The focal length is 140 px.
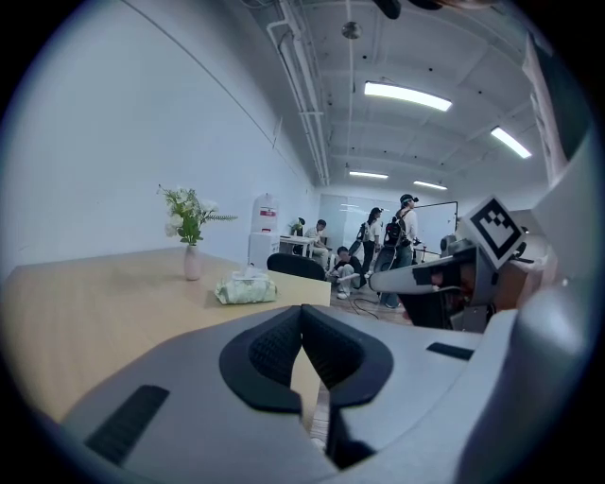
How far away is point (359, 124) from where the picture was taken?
8.929 ft

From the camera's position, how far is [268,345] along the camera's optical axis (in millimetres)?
68

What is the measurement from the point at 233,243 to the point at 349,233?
12.982 feet

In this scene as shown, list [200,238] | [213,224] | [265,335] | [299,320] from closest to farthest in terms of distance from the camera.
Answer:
[265,335] → [299,320] → [200,238] → [213,224]

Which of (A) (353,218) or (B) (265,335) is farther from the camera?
(A) (353,218)

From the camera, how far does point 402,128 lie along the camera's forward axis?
2428 mm

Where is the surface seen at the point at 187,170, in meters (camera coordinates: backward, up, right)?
(-0.774, 0.470, -0.783)

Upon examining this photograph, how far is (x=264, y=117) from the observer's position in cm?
148.0

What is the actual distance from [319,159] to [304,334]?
12.350 ft

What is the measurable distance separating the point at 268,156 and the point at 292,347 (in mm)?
2157

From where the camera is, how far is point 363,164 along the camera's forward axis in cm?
435.5

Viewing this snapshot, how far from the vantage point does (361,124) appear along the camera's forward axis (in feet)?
8.850

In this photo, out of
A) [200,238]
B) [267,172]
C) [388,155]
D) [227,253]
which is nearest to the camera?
[200,238]

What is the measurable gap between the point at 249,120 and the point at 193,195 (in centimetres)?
150.4

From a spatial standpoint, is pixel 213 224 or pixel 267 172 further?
pixel 267 172

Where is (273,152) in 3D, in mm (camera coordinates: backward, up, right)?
(-1900, 1272, -406)

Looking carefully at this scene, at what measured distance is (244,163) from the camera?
1.358 meters

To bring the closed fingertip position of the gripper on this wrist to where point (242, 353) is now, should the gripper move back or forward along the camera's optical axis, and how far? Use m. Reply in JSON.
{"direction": "back", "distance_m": 0.059}

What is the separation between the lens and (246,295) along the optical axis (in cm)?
35.5

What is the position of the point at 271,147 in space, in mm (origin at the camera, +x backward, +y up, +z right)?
(-1825, 1305, -422)

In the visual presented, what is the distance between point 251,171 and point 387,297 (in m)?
2.471

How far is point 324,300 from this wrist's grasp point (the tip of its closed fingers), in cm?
37.4

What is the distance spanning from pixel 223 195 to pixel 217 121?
0.649 m

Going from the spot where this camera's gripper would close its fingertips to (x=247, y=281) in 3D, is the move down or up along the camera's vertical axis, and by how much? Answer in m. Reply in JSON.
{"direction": "down", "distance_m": 0.064}

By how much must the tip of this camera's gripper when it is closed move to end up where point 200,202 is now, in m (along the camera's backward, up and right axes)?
(-0.243, 0.156, -0.295)

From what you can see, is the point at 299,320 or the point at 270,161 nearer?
the point at 299,320

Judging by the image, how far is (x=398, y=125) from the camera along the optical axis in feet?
7.921
